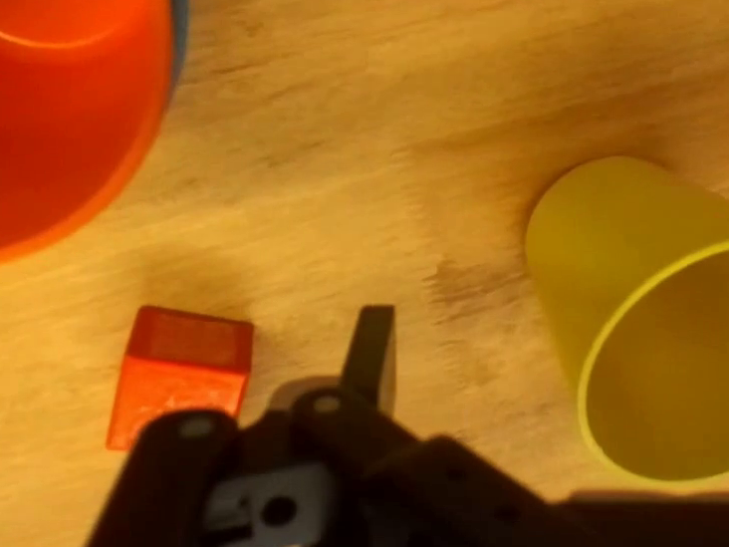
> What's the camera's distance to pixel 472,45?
21.4 cm
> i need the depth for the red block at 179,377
22.8 cm
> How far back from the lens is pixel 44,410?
26.5 cm
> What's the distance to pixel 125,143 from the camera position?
12.6 cm
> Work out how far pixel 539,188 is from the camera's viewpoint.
23.9 cm
